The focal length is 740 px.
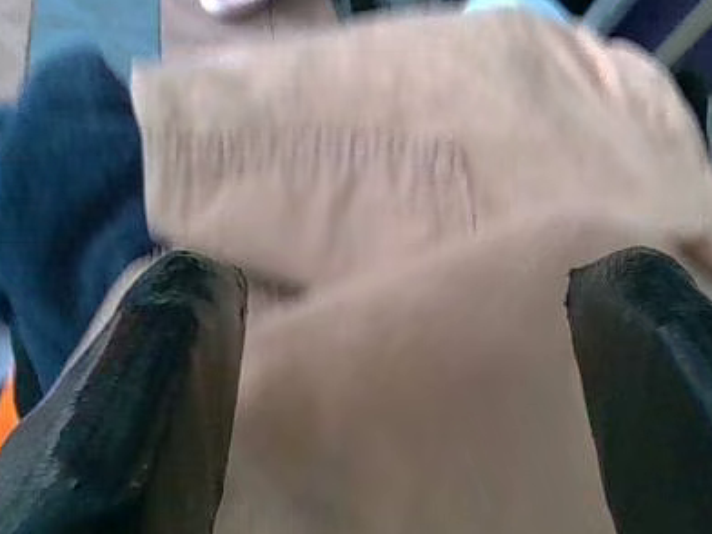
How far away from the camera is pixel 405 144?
18.5cm

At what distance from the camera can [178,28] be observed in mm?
1133

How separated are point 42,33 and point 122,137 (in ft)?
3.24

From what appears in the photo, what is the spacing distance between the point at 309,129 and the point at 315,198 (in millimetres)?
23

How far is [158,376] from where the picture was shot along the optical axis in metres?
0.07

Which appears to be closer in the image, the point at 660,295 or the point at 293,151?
the point at 660,295

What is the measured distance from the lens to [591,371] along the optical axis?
0.334ft

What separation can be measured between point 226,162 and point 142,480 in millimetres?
120

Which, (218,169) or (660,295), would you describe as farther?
(218,169)

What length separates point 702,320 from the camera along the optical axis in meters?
0.08

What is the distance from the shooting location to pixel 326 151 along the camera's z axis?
0.18 m

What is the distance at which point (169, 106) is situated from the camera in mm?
180

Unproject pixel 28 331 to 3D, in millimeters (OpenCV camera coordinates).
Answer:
(-85, 16, 189)

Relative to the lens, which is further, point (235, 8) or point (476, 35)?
point (235, 8)

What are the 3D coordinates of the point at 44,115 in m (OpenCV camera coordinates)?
(-0.088, -0.043, 0.205)

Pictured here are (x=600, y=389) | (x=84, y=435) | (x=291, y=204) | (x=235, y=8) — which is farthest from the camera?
(x=235, y=8)

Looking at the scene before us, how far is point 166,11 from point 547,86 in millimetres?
1045

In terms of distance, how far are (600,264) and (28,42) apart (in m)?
1.12

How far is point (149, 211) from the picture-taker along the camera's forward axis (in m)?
0.17

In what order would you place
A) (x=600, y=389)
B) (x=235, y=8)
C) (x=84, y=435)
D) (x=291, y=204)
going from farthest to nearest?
(x=235, y=8)
(x=291, y=204)
(x=600, y=389)
(x=84, y=435)

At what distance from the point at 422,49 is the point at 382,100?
1.26 inches

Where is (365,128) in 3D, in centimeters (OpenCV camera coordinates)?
(0.2, -3.5, 18.5)

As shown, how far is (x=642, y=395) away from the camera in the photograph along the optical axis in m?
0.08
